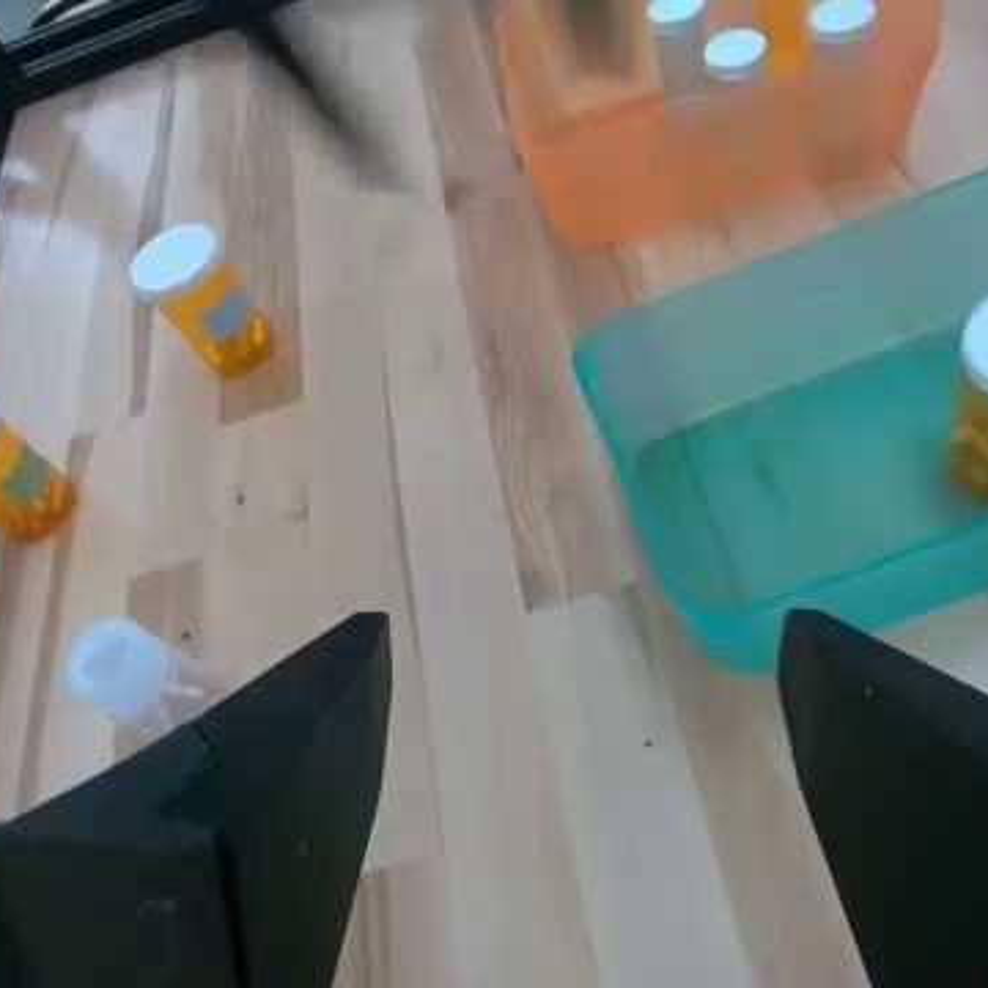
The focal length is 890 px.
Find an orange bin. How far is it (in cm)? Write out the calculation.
Pixel: (725, 111)
Endpoints: (509, 123), (912, 123)
Span in the image = 912 - 509 = 403 px
Real span ≈ 18.4 cm
Distance = focal length * real span / span in the image = 890 * 18.4 / 403 = 40.6 cm
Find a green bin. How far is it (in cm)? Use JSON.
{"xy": [928, 437], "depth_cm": 33.5}
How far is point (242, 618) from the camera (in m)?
0.378
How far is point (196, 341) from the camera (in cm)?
44.1
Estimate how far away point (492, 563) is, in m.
0.359
